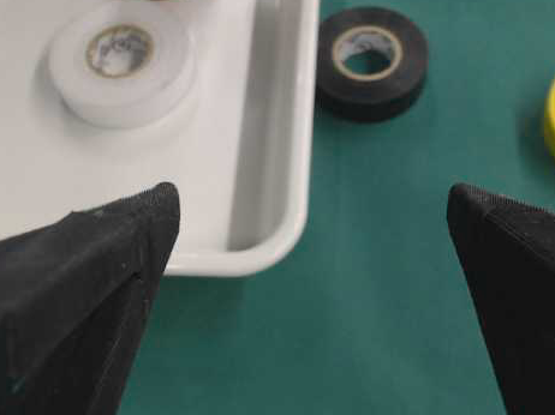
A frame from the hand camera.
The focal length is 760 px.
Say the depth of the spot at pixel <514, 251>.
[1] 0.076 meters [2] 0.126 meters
2
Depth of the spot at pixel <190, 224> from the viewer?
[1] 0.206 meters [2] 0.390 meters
2
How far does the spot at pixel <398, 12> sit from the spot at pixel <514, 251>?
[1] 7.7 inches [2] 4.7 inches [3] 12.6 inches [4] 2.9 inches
3
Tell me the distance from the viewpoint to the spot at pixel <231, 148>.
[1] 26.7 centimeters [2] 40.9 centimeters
2
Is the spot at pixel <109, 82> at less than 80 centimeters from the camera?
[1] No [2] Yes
2
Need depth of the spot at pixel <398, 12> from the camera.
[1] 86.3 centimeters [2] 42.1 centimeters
2
